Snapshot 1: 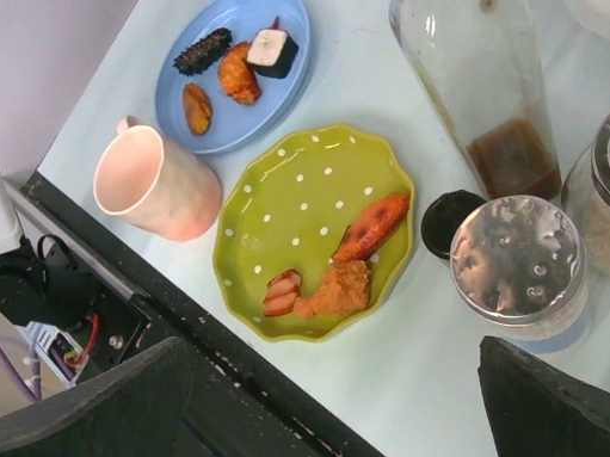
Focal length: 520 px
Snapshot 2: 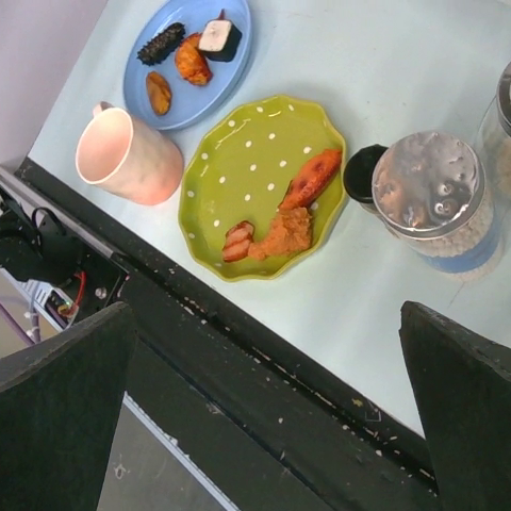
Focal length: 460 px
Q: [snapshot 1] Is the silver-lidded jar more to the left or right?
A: right
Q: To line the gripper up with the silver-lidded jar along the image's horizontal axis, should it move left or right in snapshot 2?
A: right
